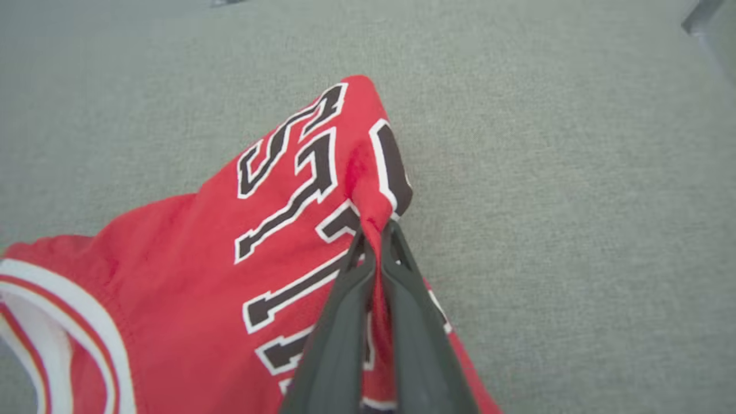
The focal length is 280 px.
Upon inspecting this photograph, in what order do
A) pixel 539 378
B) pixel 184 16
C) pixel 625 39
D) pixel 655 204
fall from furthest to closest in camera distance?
1. pixel 184 16
2. pixel 625 39
3. pixel 655 204
4. pixel 539 378

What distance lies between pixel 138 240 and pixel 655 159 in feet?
1.00

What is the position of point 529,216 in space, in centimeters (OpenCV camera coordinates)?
(9.1, 0.5, 15.8)

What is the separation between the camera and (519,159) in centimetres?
17.3

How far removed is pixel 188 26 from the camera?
261 millimetres

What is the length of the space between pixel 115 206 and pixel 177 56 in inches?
5.66

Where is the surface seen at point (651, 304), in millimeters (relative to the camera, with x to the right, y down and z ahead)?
(142, 49, 136)

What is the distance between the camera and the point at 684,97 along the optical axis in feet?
0.60

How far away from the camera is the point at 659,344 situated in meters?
0.13

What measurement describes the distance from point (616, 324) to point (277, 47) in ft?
0.95

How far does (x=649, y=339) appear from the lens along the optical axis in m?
0.13

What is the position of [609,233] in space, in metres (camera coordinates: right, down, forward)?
(0.131, 0.015, 0.151)

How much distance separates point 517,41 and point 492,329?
0.693 ft

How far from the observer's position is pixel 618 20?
0.23 metres

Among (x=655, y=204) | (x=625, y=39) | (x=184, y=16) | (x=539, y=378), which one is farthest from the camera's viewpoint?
(x=184, y=16)

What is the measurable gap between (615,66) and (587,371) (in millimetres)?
210

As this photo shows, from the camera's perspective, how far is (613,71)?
0.652 ft

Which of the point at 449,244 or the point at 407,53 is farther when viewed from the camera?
the point at 407,53

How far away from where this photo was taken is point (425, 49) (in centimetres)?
21.5

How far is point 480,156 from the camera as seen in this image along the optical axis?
0.17 meters

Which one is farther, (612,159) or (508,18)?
(508,18)

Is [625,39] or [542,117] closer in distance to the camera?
[542,117]

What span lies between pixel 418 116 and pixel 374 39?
0.09m
